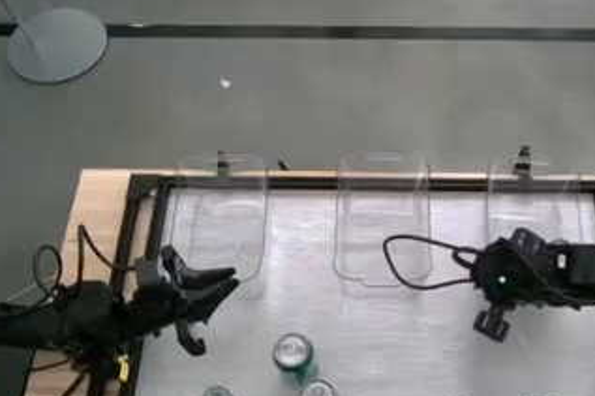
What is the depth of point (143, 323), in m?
0.845
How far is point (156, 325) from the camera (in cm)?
85.3
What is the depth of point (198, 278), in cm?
87.2
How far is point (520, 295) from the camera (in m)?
0.892
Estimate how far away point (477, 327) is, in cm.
92.9
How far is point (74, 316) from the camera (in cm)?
76.8
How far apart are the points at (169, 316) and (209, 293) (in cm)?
6.4
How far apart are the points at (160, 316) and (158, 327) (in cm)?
2.1
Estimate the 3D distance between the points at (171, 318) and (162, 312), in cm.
2.1
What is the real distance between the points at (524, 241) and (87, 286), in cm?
64.0
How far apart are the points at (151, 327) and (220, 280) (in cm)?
11.8
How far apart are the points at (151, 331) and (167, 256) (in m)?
0.113
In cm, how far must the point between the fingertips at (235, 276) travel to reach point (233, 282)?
1.4
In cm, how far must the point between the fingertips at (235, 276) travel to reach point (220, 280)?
2.6
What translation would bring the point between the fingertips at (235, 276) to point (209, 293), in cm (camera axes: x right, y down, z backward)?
-3.2, 2.4, 2.4
